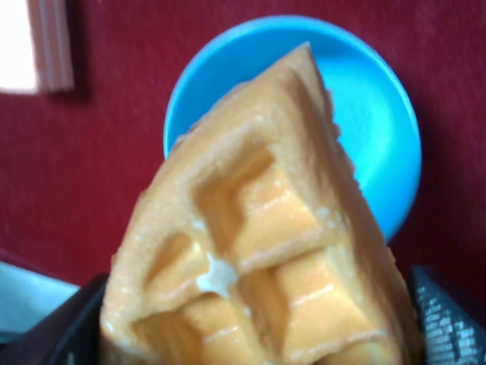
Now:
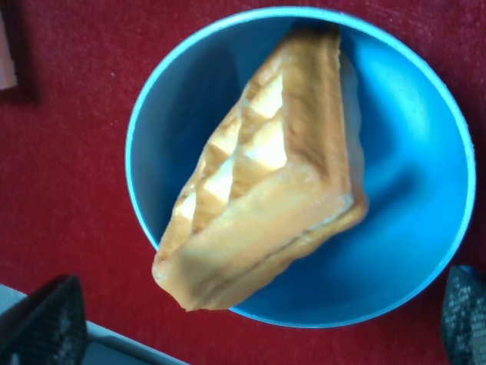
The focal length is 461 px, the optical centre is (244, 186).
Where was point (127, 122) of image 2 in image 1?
[160, 120]
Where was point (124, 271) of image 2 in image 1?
hidden
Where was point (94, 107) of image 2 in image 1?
[135, 107]
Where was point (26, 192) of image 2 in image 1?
[70, 179]
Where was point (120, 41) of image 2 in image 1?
[161, 54]
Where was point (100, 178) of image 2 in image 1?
[134, 167]
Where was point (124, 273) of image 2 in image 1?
hidden
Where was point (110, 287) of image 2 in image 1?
hidden
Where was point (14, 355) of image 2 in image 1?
on the gripper
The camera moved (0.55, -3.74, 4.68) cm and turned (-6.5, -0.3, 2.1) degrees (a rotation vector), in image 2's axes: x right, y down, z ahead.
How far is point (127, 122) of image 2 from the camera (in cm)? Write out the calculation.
Match in image 1: (160, 120)
Lens distortion: small
Without the rotation = (160, 120) rotated by (6.5, 0.3, -2.1) degrees = (157, 69)
Disparity in y = 69 - 122 = -53 px
Pixels from centre = 69 - 186 = -117 px
Depth = (focal length * move down - pixels from centre * move ahead) / disparity = (461 * (-3.74) - (-117) * 4.68) / (-53) = (-1724.14 - (-547.56)) / (-53) = -1176.58 / (-53) = 22.2 cm
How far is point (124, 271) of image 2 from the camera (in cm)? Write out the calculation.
Match in image 1: hidden, so can't triangulate
Estimated depth: about 25.6 cm
